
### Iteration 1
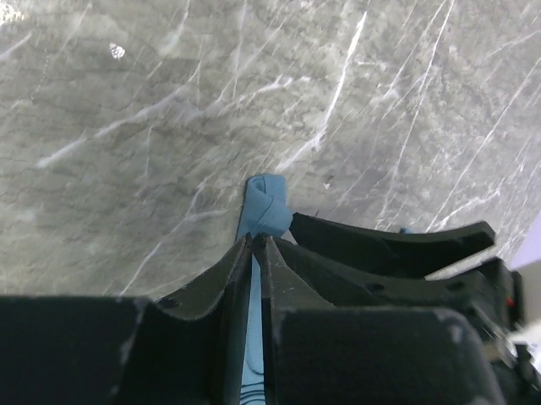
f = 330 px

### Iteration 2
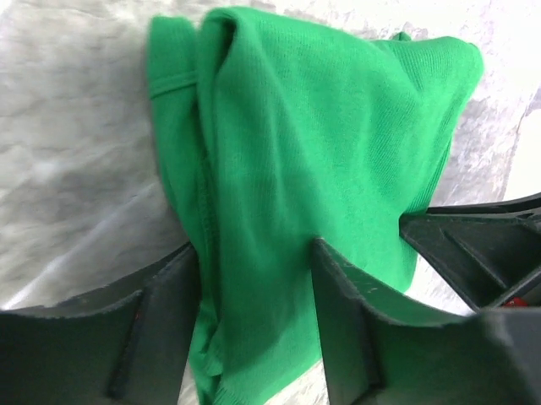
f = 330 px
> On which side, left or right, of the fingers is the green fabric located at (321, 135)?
right
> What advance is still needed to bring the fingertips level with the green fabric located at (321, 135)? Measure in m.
about 0.033 m
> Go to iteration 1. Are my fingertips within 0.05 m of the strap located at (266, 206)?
no
